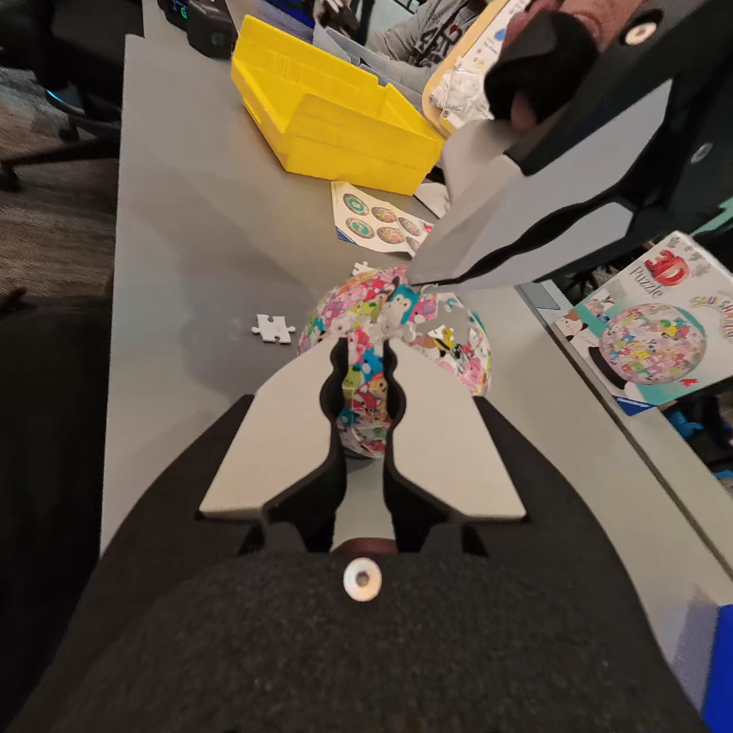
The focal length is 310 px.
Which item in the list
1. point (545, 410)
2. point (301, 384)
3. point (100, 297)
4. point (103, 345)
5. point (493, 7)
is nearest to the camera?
point (301, 384)

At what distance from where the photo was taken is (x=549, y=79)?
0.318ft

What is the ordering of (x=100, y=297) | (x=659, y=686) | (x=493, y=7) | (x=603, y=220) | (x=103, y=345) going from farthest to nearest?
1. (x=493, y=7)
2. (x=100, y=297)
3. (x=103, y=345)
4. (x=603, y=220)
5. (x=659, y=686)

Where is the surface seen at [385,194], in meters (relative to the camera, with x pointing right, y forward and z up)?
(0.033, 0.551, 0.308)

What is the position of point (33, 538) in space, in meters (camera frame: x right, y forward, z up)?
(-0.218, 0.201, -0.113)

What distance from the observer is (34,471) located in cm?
21.3

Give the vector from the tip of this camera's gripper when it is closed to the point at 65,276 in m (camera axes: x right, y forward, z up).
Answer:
(-0.920, 0.798, 0.266)

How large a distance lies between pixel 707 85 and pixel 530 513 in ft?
0.428

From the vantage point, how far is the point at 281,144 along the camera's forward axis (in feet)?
1.325

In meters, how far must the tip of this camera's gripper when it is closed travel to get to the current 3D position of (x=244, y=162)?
0.407

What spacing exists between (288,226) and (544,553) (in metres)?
0.396

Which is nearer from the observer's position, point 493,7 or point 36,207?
point 493,7

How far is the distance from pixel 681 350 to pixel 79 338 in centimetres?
69.9

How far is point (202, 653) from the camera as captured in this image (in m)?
0.041

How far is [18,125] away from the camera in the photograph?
1.184 m

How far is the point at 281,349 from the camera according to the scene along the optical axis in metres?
0.268

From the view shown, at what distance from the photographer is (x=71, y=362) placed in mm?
252

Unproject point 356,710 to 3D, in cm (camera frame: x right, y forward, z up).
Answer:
(-0.1, 3.7, -4.2)

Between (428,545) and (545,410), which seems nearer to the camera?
(428,545)

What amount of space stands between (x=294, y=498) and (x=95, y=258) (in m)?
1.347

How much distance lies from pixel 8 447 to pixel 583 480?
20.22 inches

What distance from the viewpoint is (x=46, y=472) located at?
217 mm

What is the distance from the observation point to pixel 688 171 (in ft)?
0.355

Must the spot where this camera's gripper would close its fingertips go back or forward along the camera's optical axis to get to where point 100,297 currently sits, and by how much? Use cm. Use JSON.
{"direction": "forward", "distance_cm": 17.6}

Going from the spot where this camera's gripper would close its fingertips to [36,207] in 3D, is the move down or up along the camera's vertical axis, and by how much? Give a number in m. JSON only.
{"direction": "up", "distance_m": 0.518}

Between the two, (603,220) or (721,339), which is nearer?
(603,220)

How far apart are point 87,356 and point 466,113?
1.963 feet
